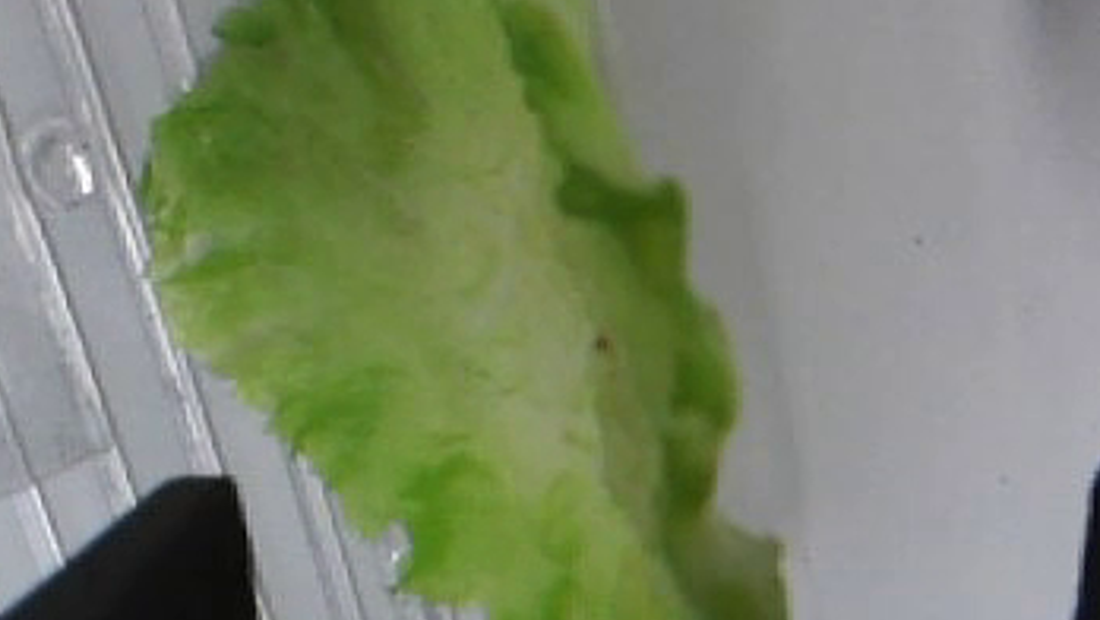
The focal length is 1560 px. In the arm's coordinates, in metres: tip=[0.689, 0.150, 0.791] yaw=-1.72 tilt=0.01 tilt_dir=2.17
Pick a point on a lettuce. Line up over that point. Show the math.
Lettuce: at (418, 238)
Going straight down, the gripper lands at: (655, 268)
Gap right in the picture ≈ -0.025 m
Gap up in the picture ≈ 0.007 m
Picture right, in the arm's axes = (cos(yaw), sin(yaw)) = (cos(-1.72), sin(-1.72)) = (-0.149, -0.989)
Picture up, in the arm's axes = (-sin(yaw), cos(yaw)) = (0.989, -0.149)
Move = gap right × picture right + gap up × picture up = -0.025 × (-0.149, -0.989) + 0.007 × (0.989, -0.149) = (0.011, 0.024) m
Goal = tip + move = (0.689, 0.150) + (0.011, 0.024) = (0.700, 0.174) m
Distance to move = √(0.011² + 0.024²) = 0.026 m
Lined up to begin with (within 0.02 m)? 0.026 ≥ 0.02, so no
